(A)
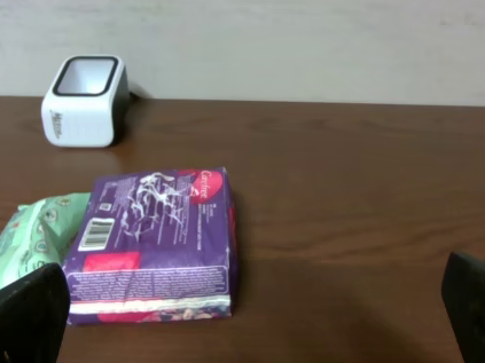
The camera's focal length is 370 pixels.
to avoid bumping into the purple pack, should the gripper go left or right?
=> right
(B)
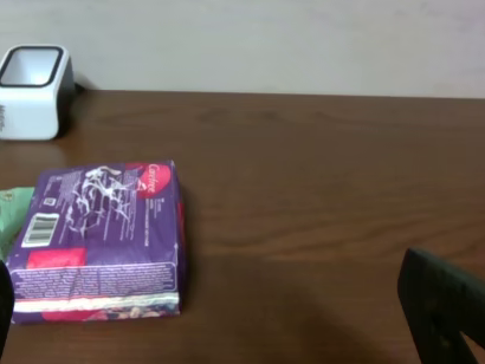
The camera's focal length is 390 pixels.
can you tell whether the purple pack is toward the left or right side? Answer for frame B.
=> left
